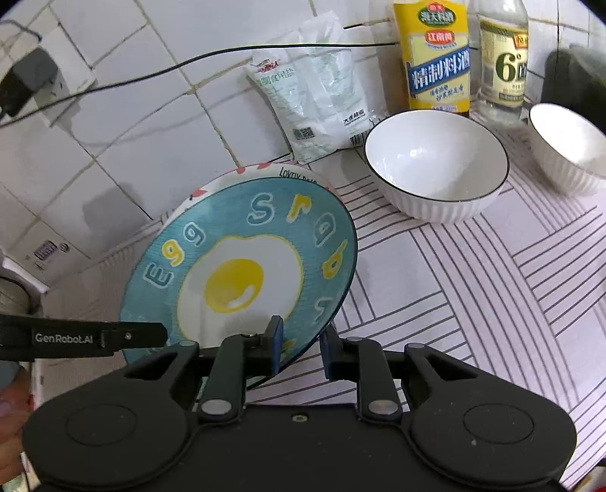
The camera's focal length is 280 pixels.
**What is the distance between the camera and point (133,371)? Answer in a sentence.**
Point (133,371) sits about 6.8 cm away.

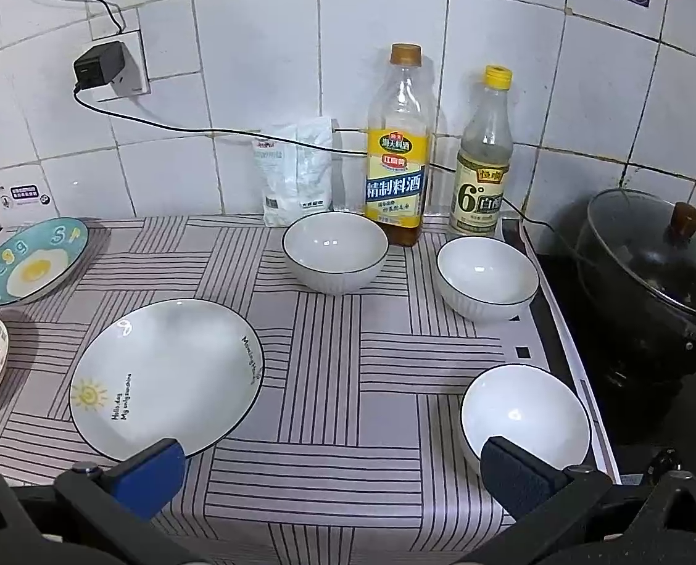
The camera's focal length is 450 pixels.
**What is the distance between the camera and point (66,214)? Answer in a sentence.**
Point (66,214) sits about 65.5 cm away.

